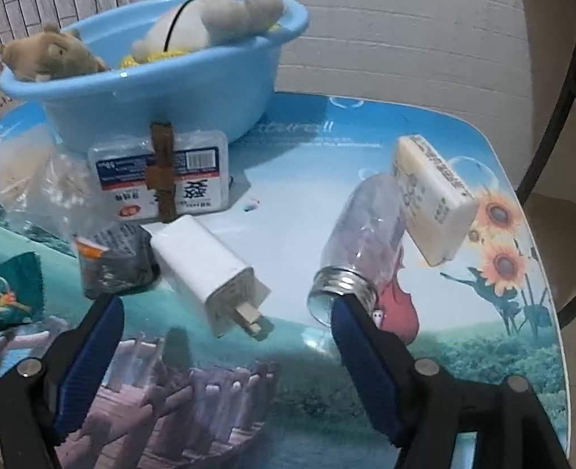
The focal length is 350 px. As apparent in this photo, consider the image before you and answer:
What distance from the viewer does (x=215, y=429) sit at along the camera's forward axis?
5.09 inches

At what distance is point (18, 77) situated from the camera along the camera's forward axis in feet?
0.51

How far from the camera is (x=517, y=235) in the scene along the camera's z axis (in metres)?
0.21

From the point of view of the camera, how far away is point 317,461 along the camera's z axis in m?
0.12

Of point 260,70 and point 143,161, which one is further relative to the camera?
point 260,70

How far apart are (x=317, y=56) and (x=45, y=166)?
2.381 feet

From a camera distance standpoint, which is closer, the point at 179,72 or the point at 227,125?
the point at 179,72

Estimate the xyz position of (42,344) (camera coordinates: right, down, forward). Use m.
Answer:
(-0.127, 0.063, 0.144)

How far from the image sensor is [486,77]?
0.69m

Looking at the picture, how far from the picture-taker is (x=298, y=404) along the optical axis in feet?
0.46

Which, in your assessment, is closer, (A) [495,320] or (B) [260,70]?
(A) [495,320]

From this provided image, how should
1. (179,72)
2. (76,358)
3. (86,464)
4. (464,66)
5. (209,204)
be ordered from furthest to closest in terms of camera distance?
(464,66) → (209,204) → (179,72) → (86,464) → (76,358)

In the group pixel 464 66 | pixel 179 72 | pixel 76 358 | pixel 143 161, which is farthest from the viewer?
pixel 464 66

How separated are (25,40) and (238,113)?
0.16 meters

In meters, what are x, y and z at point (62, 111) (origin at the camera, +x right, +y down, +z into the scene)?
(-0.134, -0.073, 0.166)

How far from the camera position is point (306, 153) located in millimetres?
259

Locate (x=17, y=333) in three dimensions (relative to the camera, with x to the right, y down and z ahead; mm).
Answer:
(-148, 61, 145)

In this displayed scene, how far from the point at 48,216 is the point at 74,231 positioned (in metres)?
0.02

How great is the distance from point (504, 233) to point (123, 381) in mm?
246

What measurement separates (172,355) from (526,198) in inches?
39.76

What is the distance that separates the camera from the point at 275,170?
0.24 meters

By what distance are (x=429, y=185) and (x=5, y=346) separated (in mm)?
249

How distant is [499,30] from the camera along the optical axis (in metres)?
0.59
